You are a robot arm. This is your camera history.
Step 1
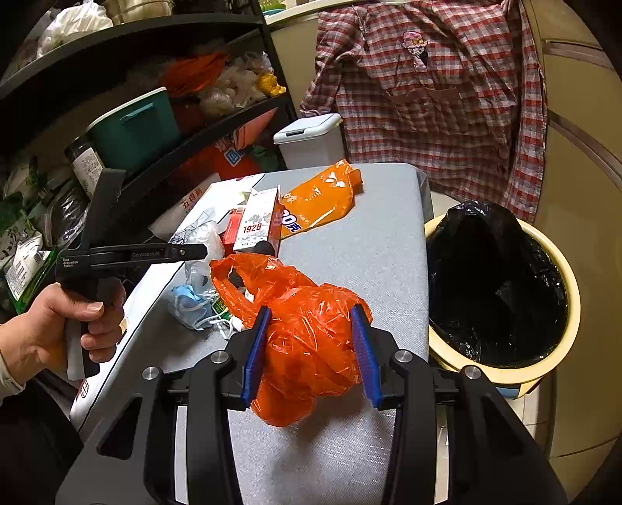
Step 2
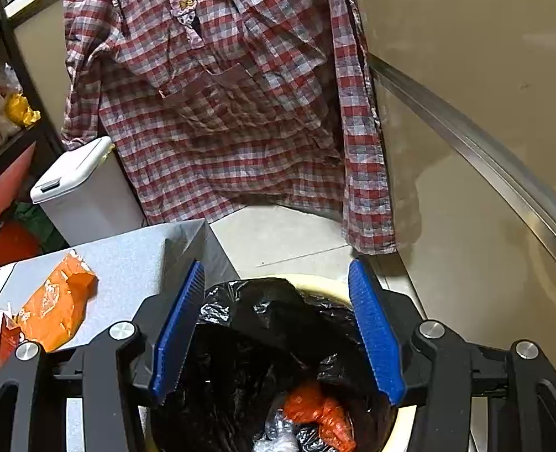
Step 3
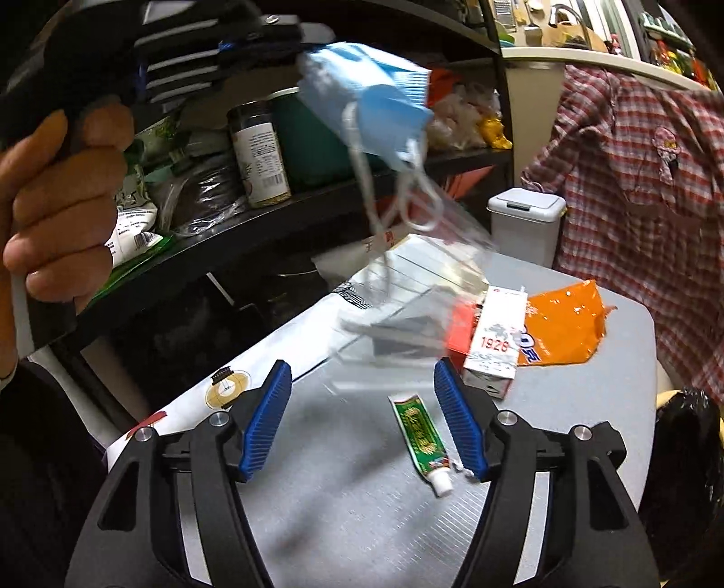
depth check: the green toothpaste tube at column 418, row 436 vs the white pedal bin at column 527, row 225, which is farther Ranking the green toothpaste tube at column 418, row 436 and the white pedal bin at column 527, row 225 by depth, the farther comes out as the white pedal bin.
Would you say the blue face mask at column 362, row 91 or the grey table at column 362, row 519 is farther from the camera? Of the two, the blue face mask at column 362, row 91 and the grey table at column 362, row 519, the farther is the grey table.
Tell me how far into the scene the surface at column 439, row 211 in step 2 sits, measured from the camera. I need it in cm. From the lens, the surface at column 439, row 211 in step 2 is about 34.5 centimetres away.
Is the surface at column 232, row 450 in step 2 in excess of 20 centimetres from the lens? yes
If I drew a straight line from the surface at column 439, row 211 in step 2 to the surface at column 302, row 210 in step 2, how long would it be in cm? The real-world distance between the surface at column 439, row 211 in step 2 and the surface at column 302, row 210 in step 2 is approximately 59.0 centimetres.
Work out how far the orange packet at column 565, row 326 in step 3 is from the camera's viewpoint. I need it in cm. Seen from the camera, the orange packet at column 565, row 326 in step 3 lies at a depth of 26.7 centimetres.
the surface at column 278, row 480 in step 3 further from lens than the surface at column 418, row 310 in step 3 no
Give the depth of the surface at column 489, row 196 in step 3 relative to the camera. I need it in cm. The surface at column 489, row 196 in step 3 is at a depth of 84.4 centimetres.
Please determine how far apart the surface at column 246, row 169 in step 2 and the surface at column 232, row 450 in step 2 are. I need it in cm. The actual distance between the surface at column 246, row 169 in step 2 and the surface at column 232, row 450 in step 2 is close to 69.5 centimetres.
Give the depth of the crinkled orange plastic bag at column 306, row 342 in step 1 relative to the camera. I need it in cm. Seen from the camera, the crinkled orange plastic bag at column 306, row 342 in step 1 lies at a depth of 11.1 centimetres.
